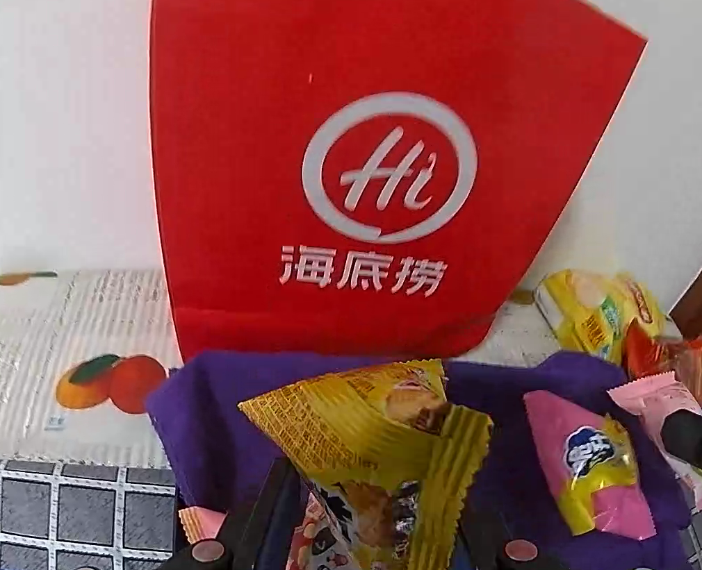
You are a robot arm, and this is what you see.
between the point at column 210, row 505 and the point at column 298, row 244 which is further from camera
point at column 298, row 244
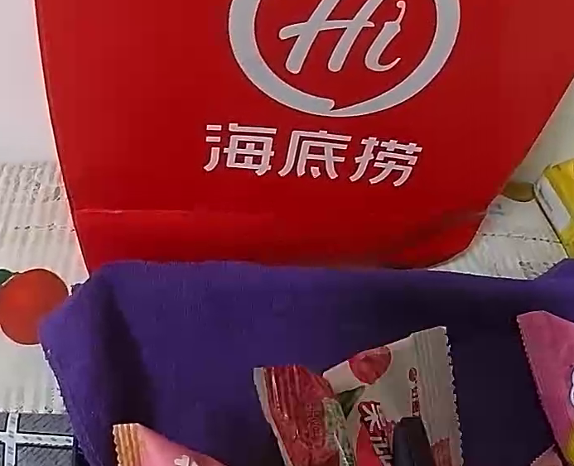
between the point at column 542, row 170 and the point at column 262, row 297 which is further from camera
point at column 542, row 170
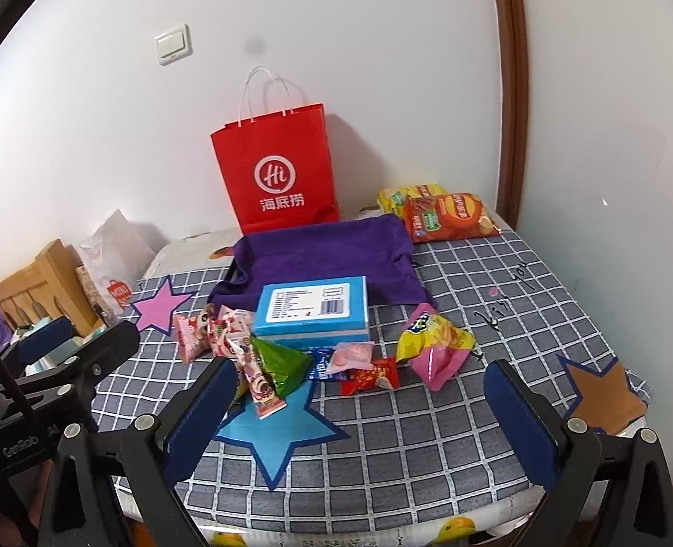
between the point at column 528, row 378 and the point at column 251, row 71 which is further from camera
point at column 251, row 71
